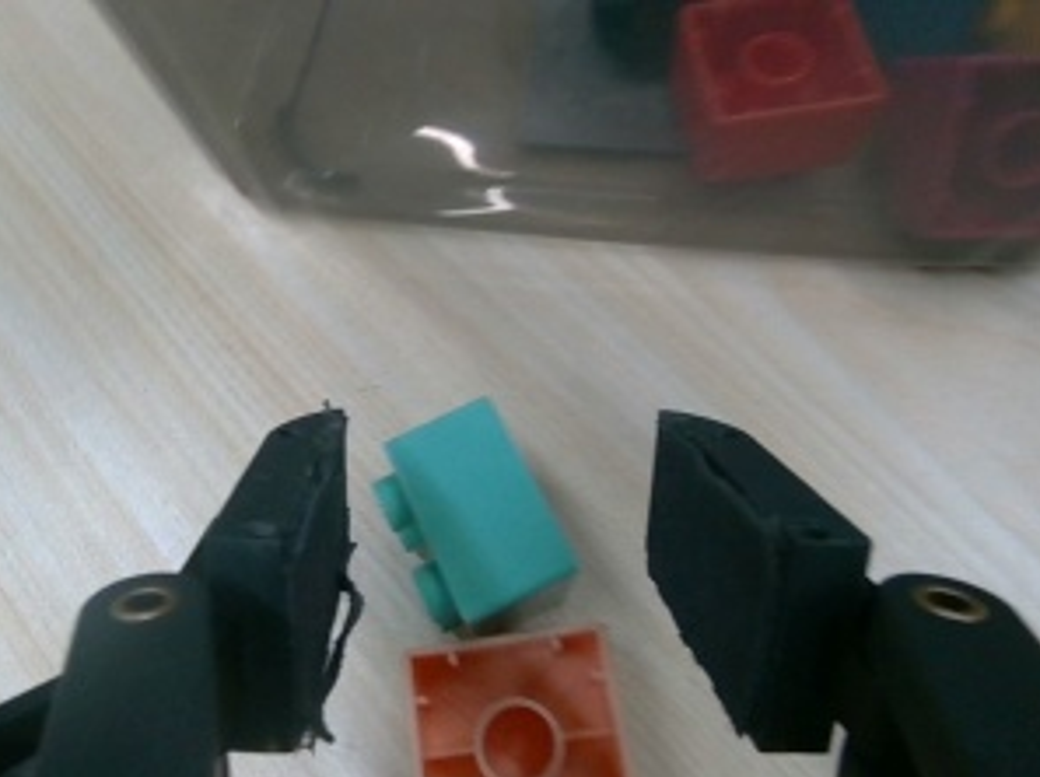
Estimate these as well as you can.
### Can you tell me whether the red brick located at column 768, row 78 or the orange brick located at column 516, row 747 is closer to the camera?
the orange brick

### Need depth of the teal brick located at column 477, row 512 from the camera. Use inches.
4.6 in

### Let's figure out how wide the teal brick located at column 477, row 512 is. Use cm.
2.3 cm

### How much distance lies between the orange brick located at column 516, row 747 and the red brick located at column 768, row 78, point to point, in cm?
13.4 cm

